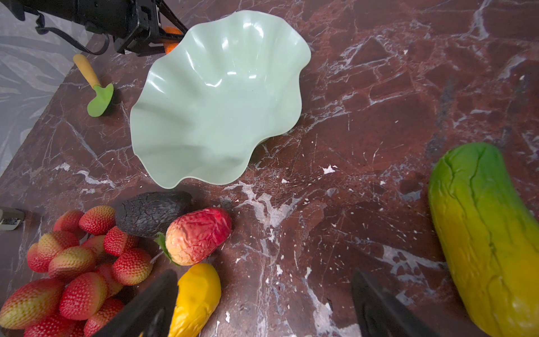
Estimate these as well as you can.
**Question:** If a hook dragged the green shovel horizontally until it reached the nearer side edge of the picture, would it move left or right?
Options: right | left
**Answer:** left

**Question:** Reading the image from its top edge downward, does the red strawberry at pixel 85,294 come after the dark avocado?
Options: no | yes
**Answer:** yes

**Question:** With only the camera's flash lighting them and equally reflective surfaces, which should I tell someone will look dimmer, the dark avocado or the green shovel?
Options: the dark avocado | the green shovel
**Answer:** the green shovel

**Question:** Poking the green shovel so it moves away from the image's vertical centre line: left or right side?
Options: right | left
**Answer:** right

**Question:** A crop window starts centred on the image; to bring it closer to the red strawberry at pixel 85,294, should it slide left or right?
Options: right | left
**Answer:** left

**Question:** Suppose the gripper picks items starting from the bottom of the frame and working up. Which of the green shovel or the dark avocado does it pick first?
Options: the dark avocado | the green shovel
**Answer:** the dark avocado

